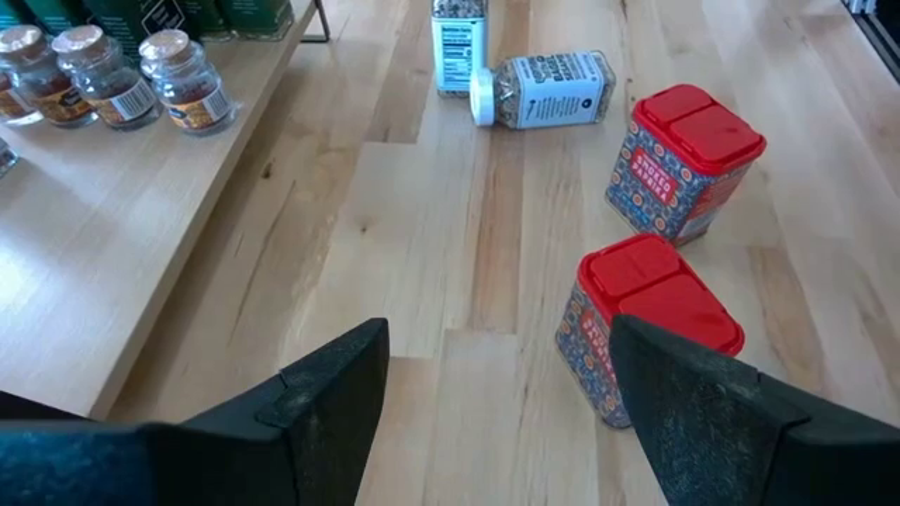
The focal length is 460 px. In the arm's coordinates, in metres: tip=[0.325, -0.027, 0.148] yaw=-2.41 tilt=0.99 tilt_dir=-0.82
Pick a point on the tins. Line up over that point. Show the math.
Tins: at (664, 288)
Spot straight below the gripper: (485, 476)
Error right in the picture ≈ 0.080 m
Error up in the picture ≈ 0.057 m
Picture right, in the arm's axes = (cos(yaw), sin(yaw)) = (cos(-2.41), sin(-2.41)) = (-0.744, -0.668)
Picture up, in the arm's axes = (-sin(yaw), cos(yaw)) = (0.668, -0.744)
Move = error right × picture right + error up × picture up = 0.080 × (-0.744, -0.668) + 0.057 × (0.668, -0.744) = (-0.021, -0.096) m
Target = tip + move = (0.325, -0.027) + (-0.021, -0.096) = (0.304, -0.123) m
Distance to move = √((-0.021)² + (-0.096)²) = 0.098 m
Lined up already (within 0.02 m)? 0.098 ≥ 0.02, so no
